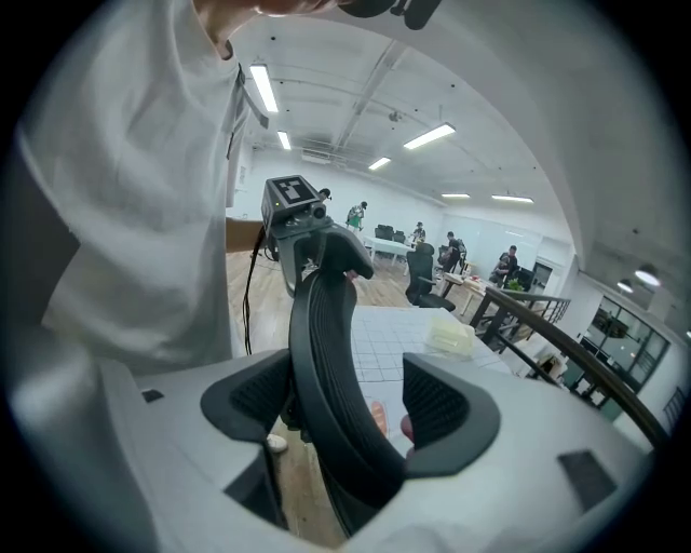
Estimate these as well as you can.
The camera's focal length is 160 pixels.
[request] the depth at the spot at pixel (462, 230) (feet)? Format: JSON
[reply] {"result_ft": 20.2}
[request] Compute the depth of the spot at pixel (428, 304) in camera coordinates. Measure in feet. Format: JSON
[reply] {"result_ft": 6.9}
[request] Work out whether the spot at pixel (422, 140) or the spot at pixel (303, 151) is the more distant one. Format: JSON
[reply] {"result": "spot at pixel (303, 151)"}
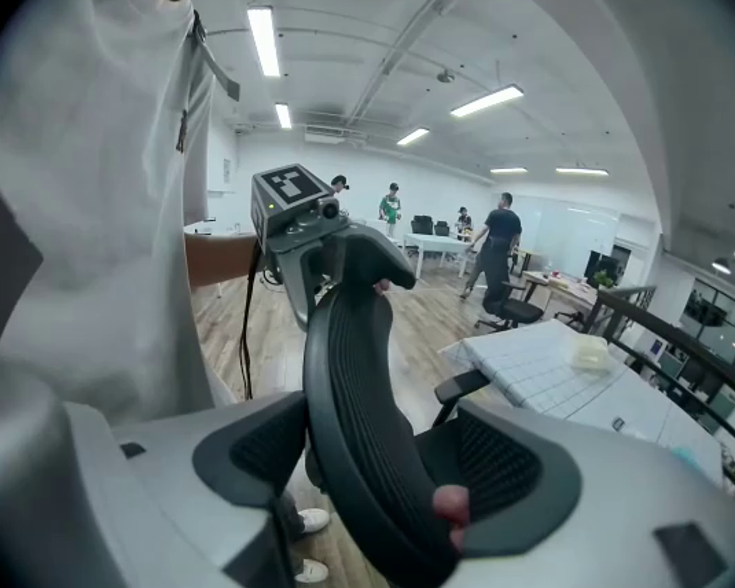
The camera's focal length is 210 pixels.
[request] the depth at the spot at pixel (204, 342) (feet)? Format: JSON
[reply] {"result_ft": 6.4}
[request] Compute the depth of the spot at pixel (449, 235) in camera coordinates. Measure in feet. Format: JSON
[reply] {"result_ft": 22.1}
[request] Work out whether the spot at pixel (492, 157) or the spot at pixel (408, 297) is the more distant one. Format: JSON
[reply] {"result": "spot at pixel (492, 157)"}
